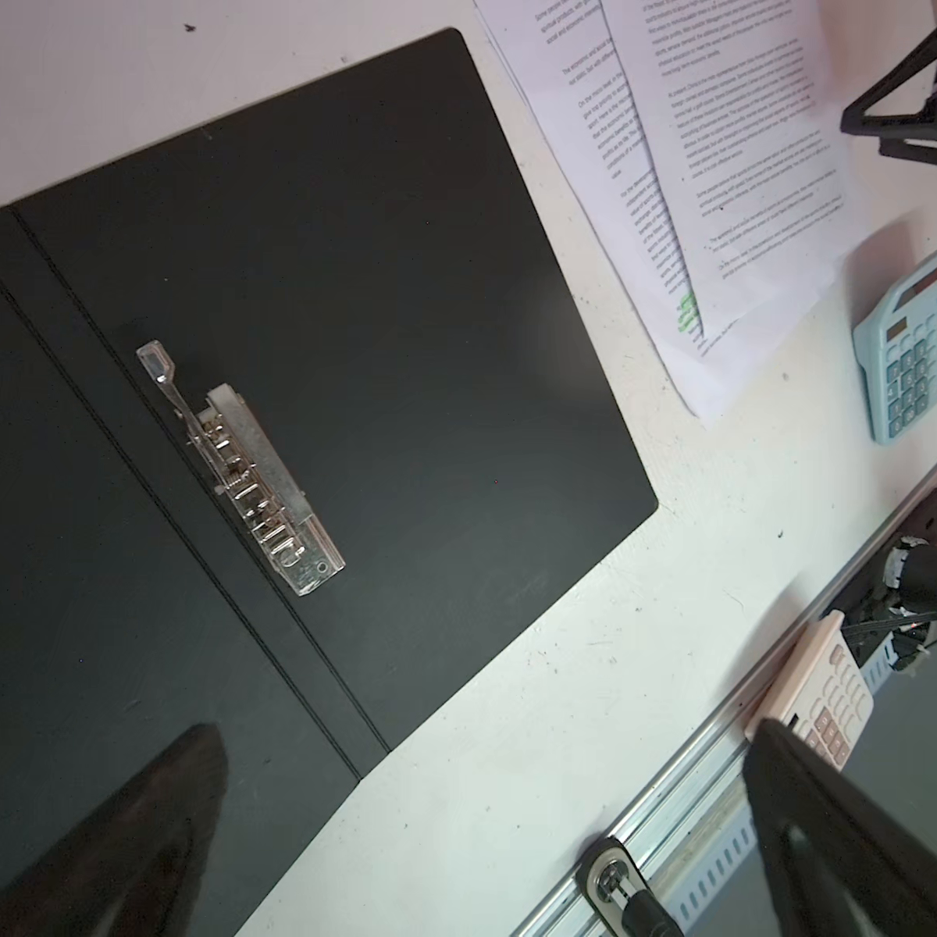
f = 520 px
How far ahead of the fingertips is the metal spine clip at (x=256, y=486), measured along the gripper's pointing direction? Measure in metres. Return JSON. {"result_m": 0.170}
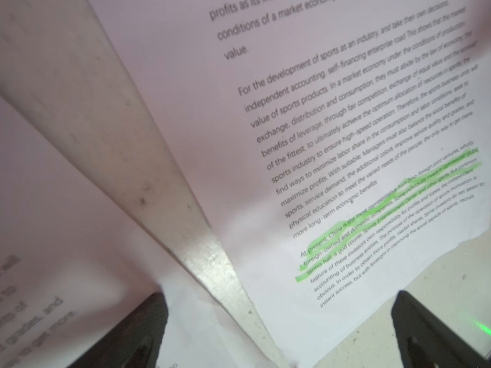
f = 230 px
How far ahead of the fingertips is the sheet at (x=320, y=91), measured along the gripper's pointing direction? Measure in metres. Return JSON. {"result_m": 0.049}
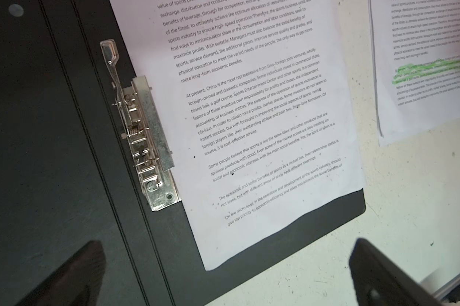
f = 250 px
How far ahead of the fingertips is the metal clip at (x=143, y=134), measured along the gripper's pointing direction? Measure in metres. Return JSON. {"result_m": 0.114}
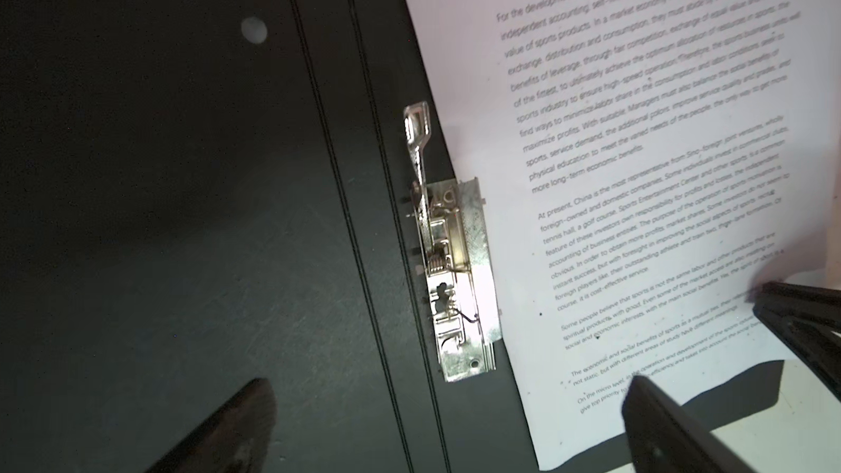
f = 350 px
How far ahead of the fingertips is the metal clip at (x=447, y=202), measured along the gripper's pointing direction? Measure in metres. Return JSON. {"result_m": 0.073}
